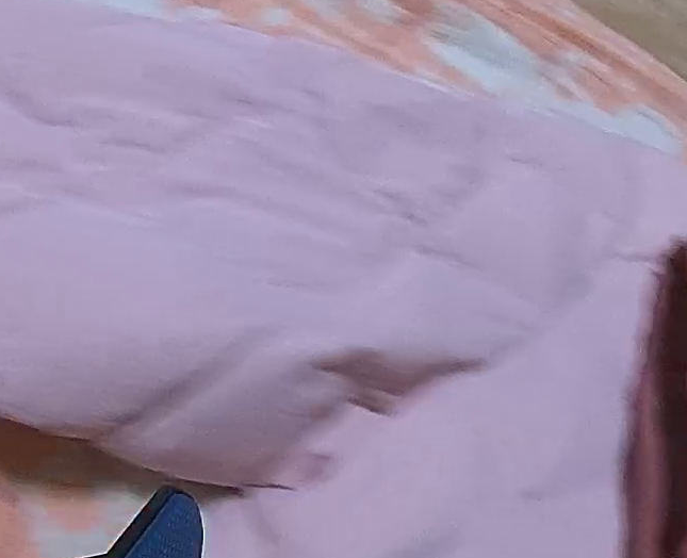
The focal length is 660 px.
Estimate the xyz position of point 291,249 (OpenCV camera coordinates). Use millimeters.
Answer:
(-15, -9, 190)

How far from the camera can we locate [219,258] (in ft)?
0.573

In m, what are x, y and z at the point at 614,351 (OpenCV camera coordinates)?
(0.099, 0.027, 0.227)

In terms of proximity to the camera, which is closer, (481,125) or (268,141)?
(268,141)

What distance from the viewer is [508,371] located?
0.658 feet

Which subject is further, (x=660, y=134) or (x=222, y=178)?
(x=660, y=134)

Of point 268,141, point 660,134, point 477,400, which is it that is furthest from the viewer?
point 660,134

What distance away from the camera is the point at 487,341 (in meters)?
0.202

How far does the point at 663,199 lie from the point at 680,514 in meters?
0.171

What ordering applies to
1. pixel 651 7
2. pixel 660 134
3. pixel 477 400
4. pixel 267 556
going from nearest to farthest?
pixel 267 556, pixel 477 400, pixel 660 134, pixel 651 7

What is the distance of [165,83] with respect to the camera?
0.716ft

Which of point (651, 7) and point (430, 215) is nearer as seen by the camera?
point (430, 215)

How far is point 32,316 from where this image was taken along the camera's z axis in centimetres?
14.3

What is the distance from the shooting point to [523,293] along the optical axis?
0.735 feet

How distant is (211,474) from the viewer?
161 millimetres

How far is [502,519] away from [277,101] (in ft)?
0.521

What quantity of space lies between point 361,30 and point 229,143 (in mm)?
147

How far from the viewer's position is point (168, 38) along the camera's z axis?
0.758 feet

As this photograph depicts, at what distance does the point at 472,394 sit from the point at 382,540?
54 millimetres

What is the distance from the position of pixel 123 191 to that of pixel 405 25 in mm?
216

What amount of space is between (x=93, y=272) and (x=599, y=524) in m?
0.165

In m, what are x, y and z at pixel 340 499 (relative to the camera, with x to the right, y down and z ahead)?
(-0.002, 0.055, 0.160)

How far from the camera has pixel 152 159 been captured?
0.200 m
